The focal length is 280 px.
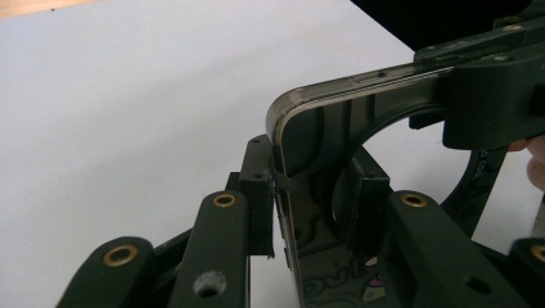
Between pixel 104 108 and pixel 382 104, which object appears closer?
pixel 382 104

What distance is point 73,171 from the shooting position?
0.203m

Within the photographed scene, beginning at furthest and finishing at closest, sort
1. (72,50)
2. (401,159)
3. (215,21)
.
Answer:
1. (215,21)
2. (401,159)
3. (72,50)

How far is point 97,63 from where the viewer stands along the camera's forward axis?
0.849 ft

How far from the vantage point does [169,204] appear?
0.211 m

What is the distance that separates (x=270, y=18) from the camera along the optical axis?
37.7cm

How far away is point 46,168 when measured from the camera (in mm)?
199

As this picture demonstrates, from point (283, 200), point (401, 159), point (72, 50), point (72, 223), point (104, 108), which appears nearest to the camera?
point (283, 200)

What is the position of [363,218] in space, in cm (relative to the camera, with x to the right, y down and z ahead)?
(2.7, 1.9, 8.2)

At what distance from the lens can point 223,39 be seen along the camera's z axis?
327mm

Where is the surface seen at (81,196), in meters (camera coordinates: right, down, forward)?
(-0.135, 0.031, 0.196)

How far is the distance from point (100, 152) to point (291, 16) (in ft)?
1.014

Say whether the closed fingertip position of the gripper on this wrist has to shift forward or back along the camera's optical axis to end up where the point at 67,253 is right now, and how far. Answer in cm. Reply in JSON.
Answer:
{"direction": "forward", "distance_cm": 6.4}

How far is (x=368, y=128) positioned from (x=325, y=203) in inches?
1.13

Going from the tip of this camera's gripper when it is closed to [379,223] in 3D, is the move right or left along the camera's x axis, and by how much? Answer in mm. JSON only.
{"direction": "right", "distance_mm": 21}

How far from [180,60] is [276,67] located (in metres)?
0.109

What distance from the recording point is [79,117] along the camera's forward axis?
8.91 inches

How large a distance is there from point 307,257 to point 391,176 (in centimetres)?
21.6

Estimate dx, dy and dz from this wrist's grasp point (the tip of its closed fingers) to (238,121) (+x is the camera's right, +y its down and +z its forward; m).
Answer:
(-0.042, -0.038, 0.159)

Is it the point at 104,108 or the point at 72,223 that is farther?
the point at 104,108

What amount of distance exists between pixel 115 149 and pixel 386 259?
0.216m

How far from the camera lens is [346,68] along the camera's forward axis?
365 millimetres

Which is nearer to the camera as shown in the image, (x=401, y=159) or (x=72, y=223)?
(x=72, y=223)

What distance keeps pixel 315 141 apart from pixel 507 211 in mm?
340

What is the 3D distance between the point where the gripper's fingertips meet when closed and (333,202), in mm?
22

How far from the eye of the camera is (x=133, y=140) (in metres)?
0.229

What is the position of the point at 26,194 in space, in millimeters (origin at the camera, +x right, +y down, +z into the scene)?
(-166, 28, 187)
